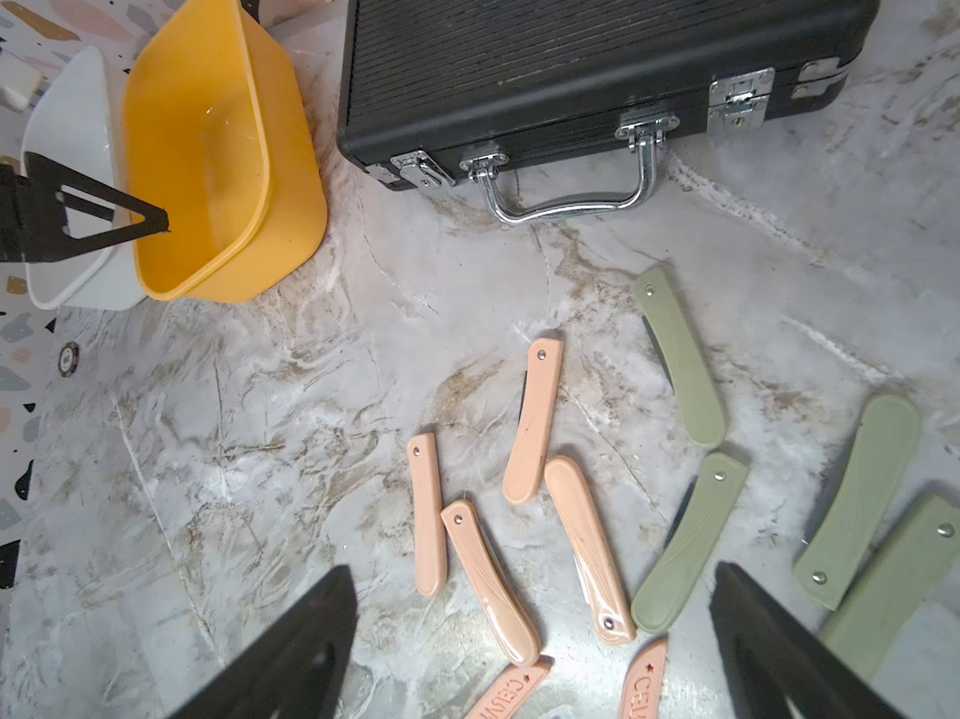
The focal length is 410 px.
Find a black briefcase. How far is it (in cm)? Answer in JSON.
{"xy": [482, 85], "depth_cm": 22.9}
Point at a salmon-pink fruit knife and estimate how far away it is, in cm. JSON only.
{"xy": [566, 484], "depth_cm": 24.0}
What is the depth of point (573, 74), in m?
0.208
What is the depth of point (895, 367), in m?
0.197
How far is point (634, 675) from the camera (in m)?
0.223
